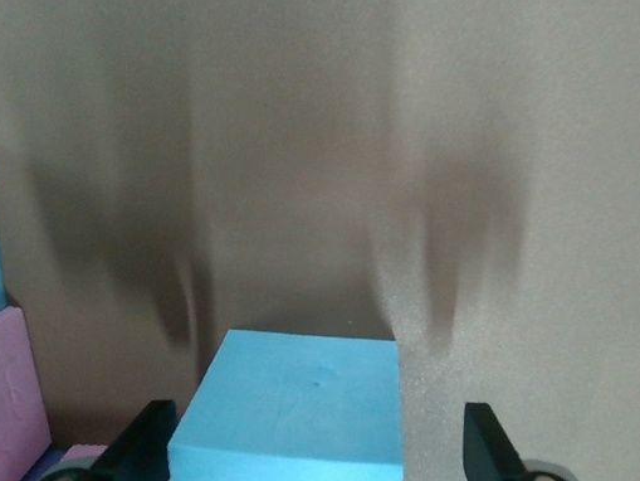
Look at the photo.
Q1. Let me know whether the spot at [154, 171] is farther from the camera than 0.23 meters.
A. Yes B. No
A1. B

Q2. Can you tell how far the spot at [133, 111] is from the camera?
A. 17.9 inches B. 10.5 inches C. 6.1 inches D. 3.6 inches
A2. C

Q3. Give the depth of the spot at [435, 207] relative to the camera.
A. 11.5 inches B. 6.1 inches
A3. B

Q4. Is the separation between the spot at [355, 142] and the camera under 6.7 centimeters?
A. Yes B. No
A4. B

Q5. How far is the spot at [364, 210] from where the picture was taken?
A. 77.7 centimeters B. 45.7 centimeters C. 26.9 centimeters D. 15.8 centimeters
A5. D

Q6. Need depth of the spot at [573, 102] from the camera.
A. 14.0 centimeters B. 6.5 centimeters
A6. A

